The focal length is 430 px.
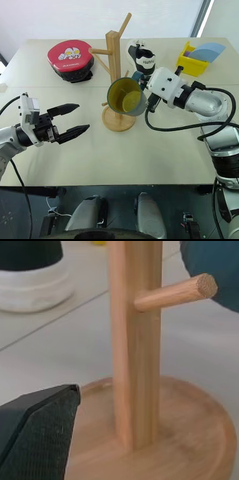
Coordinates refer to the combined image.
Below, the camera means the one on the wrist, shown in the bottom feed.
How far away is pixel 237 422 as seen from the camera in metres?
0.29

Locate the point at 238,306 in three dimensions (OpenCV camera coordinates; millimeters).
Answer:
(58, -26, 200)

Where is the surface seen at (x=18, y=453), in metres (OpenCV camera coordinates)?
(-0.016, 0.015, 0.072)

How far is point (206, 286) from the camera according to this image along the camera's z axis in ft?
0.51

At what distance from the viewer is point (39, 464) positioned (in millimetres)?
81

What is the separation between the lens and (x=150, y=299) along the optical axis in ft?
0.62

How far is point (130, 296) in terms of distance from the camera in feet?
0.65

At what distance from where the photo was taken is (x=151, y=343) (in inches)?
8.55

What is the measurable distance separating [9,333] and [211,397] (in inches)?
7.69

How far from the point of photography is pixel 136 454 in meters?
0.25

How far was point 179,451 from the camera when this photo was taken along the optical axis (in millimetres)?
253

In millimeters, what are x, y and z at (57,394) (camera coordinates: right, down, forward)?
(-13, 7, 94)

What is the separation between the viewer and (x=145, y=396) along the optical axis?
23.4cm

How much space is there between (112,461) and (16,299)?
216 millimetres
